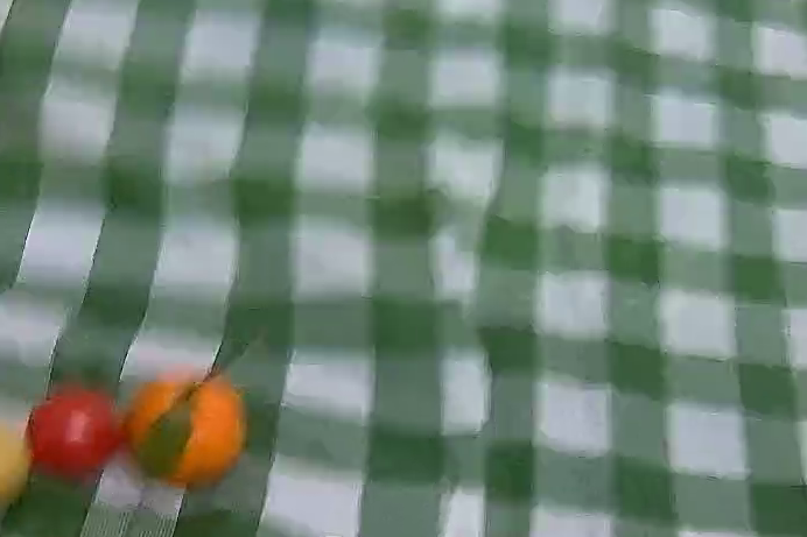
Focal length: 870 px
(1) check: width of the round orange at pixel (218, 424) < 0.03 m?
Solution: Nope.
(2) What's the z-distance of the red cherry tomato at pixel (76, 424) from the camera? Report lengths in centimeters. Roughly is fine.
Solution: 27
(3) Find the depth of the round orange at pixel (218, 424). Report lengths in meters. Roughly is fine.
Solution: 0.28
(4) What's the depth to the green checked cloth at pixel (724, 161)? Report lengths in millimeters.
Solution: 409
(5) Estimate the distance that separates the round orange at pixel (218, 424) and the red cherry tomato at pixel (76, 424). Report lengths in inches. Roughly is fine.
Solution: 2
